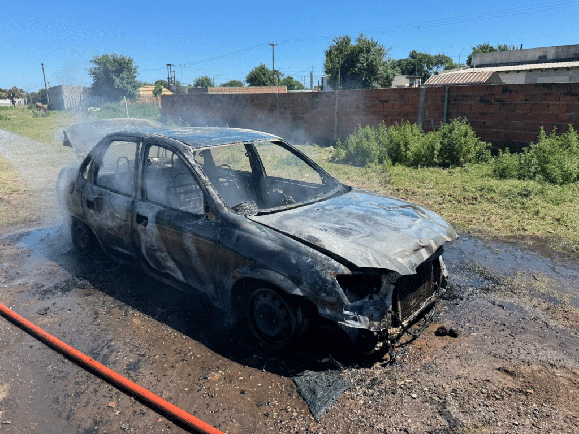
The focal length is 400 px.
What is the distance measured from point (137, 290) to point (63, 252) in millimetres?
1713

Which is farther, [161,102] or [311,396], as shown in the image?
[161,102]

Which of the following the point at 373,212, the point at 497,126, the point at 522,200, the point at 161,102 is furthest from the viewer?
the point at 161,102

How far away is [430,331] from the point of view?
3.44 meters

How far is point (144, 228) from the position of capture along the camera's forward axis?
367 centimetres

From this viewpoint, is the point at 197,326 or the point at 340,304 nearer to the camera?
the point at 340,304

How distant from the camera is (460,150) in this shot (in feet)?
34.6

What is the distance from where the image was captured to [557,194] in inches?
291

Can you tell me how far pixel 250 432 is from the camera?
2.39m

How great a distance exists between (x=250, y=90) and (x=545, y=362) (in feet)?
140

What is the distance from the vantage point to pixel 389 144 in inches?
448

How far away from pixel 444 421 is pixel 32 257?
5.10 m

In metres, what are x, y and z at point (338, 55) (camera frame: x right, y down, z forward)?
(5.45, -17.85, 43.72)

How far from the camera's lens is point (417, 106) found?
41.3 feet

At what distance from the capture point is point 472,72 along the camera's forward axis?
837 inches

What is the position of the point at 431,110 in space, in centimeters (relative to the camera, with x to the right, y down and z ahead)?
(438, -328, 1221)

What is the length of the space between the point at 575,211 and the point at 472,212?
64.6 inches

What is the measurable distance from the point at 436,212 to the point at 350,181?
2742 millimetres

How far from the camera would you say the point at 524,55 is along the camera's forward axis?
28.5 meters

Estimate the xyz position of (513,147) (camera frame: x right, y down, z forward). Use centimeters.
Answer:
(608, -189, 1076)

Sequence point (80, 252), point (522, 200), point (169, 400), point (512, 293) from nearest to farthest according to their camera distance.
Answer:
point (169, 400), point (512, 293), point (80, 252), point (522, 200)

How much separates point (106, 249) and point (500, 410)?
396 cm
